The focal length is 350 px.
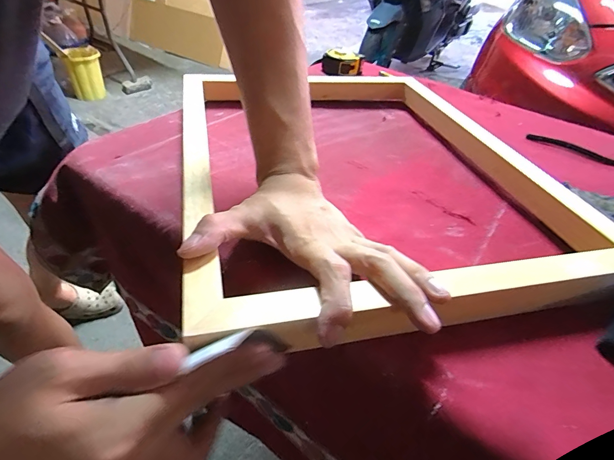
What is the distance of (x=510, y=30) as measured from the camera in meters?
1.26

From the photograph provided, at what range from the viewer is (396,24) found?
7.438ft

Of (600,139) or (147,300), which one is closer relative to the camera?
(147,300)

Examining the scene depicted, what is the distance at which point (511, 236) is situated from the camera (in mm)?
346

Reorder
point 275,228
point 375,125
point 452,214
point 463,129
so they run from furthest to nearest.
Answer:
point 375,125 → point 463,129 → point 452,214 → point 275,228

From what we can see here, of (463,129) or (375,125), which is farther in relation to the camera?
(375,125)

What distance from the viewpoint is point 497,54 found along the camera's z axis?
1310mm

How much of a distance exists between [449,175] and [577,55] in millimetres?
1107

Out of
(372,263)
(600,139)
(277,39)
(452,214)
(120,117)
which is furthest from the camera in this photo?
(120,117)

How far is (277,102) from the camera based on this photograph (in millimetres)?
292

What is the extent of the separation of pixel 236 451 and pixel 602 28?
5.089 ft

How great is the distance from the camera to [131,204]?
1.068 feet

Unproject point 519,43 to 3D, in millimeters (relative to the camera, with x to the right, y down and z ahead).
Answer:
(721, -637, 1228)

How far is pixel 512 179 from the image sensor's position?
0.39m

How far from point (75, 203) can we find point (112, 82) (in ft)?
7.52

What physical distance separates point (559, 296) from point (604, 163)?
0.34 metres

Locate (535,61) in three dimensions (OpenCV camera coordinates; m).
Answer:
(0.739, -0.547, 1.171)

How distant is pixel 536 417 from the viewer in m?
0.21

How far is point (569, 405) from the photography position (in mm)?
218

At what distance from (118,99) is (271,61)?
2.33m

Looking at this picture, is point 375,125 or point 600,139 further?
point 600,139

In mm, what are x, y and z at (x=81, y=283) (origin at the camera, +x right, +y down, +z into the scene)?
(-328, 78, 507)

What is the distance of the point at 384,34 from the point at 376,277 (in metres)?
2.48
